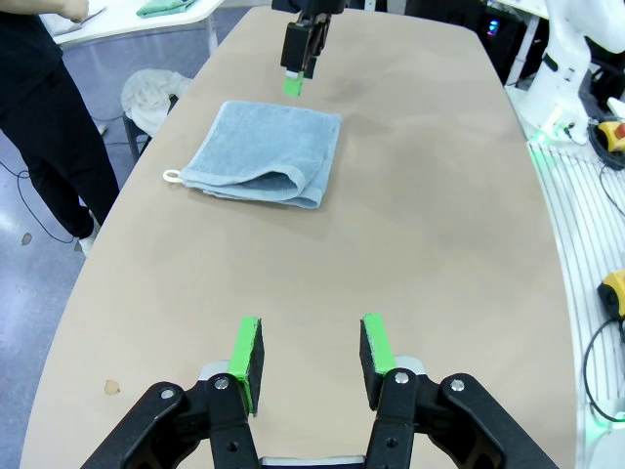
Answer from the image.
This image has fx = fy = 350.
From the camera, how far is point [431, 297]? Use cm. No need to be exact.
36cm

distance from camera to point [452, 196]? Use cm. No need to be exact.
44cm

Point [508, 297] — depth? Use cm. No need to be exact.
36cm

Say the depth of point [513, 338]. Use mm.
331mm

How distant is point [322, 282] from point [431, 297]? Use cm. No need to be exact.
12cm

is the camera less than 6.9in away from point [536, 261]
No

